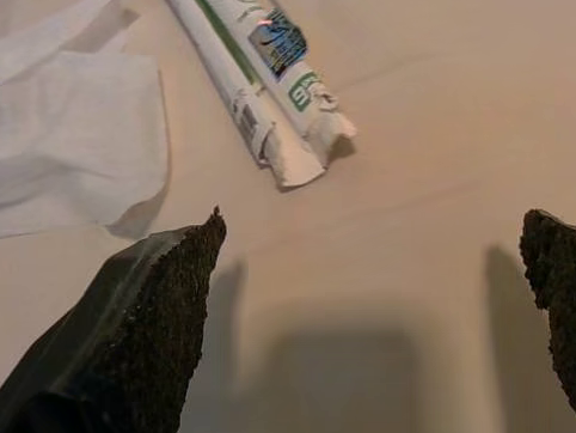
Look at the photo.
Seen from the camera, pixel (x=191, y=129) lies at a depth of 16.8 centimeters.
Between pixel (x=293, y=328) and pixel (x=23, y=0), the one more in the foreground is pixel (x=293, y=328).
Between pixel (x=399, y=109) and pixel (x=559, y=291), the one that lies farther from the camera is pixel (x=399, y=109).
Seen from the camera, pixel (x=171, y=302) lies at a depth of 8.0 centimeters.
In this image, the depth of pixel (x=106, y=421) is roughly 6.2 centimeters.
